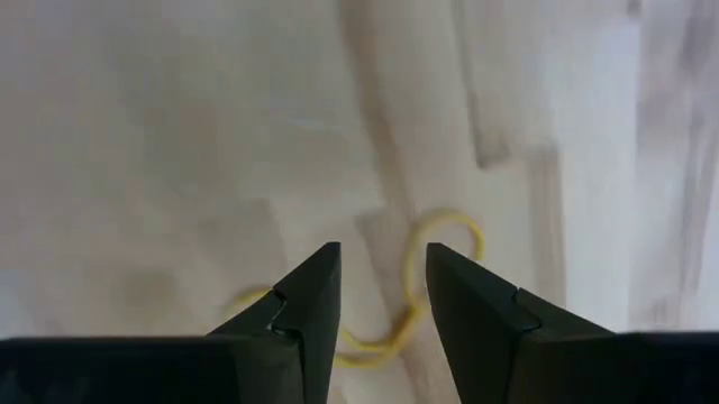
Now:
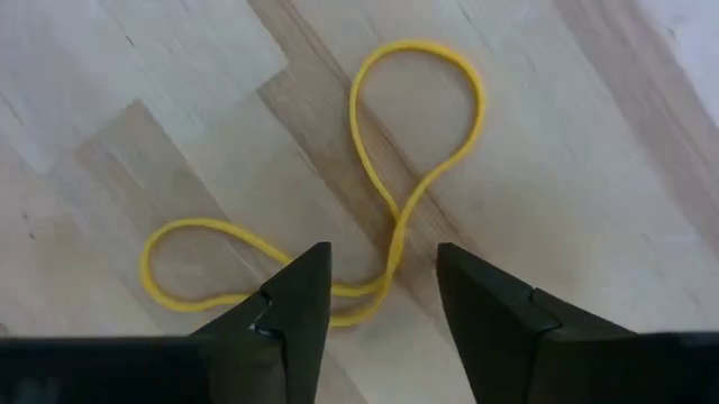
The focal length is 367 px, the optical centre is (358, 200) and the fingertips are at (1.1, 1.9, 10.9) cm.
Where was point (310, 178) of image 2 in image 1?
[370, 281]
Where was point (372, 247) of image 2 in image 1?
[389, 323]
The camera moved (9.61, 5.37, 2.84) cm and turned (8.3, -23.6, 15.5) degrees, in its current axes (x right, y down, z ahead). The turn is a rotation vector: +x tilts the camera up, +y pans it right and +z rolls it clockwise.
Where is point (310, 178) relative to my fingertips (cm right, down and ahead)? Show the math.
Match in image 1: (370, 281)
Lens distortion: small
Without the rotation = (370, 281) rotated by (-8.3, 23.6, -15.5) degrees = (570, 323)
Shift in x = 570 - 310 = 260 px
Pixels from centre = 570 - 358 = 212 px
Depth = (focal length * move right - pixels from centre * move ahead) / shift = (367 * 9.61 - 212 * 2.84) / 260 = (3526.87 - 602.08) / 260 = 2924.79 / 260 = 11.2 cm
Right of the camera = (x - centre x) * depth / focal length = (310 - 358) * 11.2 / 367 = -1.5 cm
Down from the camera = (y - centre y) * depth / focal length = (178 - 200) * 11.2 / 367 = -0.7 cm
Offset = (right, down, depth) - fingertips = (-1.5, -0.7, 11.2) - (1.1, 1.9, 10.9) = (-2.6, -2.6, 0.3) cm
Between the fingers? no
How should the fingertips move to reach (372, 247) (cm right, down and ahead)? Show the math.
Match in image 1: (389, 323)
Lens distortion: small
Without the rotation = (389, 323) rotated by (-8.3, 23.6, -15.5) degrees = (614, 372)
Shift in x = 614 - 372 = 242 px
Pixels from centre = 614 - 358 = 256 px
Depth = (focal length * move right - pixels from centre * move ahead) / shift = (367 * 9.61 - 256 * 2.84) / 242 = (3526.87 - 727.04) / 242 = 2799.83 / 242 = 11.6 cm
Right of the camera = (x - centre x) * depth / focal length = (372 - 358) * 11.6 / 367 = 0.4 cm
Down from the camera = (y - centre y) * depth / focal length = (247 - 200) * 11.6 / 367 = 1.5 cm
Offset = (right, down, depth) - fingertips = (0.4, 1.5, 11.6) - (1.1, 1.9, 10.9) = (-0.7, -0.4, 0.7) cm
Between the fingers? maybe
